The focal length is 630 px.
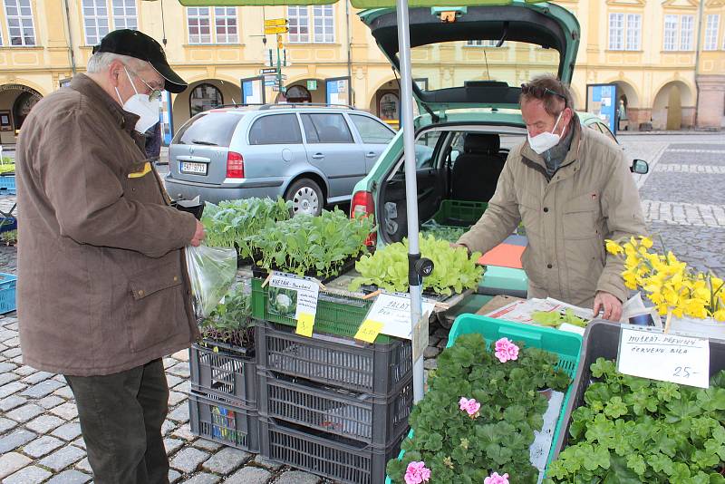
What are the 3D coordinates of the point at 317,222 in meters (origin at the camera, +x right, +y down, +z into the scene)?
(-0.22, -0.09, 3.07)

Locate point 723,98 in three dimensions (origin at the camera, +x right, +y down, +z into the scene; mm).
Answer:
(21038, -8368, 36719)

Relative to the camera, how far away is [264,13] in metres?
28.3

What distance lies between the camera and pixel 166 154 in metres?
23.1

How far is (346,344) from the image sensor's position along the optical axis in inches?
107

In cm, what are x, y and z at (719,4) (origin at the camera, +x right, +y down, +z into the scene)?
(2051, -1368, 3625)

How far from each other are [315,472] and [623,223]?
6.01 ft

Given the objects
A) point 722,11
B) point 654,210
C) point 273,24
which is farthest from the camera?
point 722,11

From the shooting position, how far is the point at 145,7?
26844 mm

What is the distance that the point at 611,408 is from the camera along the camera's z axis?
5.59ft

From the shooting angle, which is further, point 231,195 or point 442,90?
point 231,195

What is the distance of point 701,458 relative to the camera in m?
1.54

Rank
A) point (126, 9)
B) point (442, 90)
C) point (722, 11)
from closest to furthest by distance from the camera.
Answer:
point (442, 90), point (126, 9), point (722, 11)

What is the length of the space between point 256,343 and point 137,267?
34.7 inches

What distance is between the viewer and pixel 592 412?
1.73 m

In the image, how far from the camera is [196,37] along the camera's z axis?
28859 mm

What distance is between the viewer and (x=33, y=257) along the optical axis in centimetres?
217

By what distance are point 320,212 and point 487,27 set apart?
570 centimetres

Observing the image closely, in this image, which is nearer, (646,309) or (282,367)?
(646,309)

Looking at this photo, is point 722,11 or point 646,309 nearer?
point 646,309

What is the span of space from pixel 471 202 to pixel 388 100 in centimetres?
2978

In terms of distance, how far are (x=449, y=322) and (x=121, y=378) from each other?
3111 millimetres

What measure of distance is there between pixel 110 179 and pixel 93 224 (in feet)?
0.53
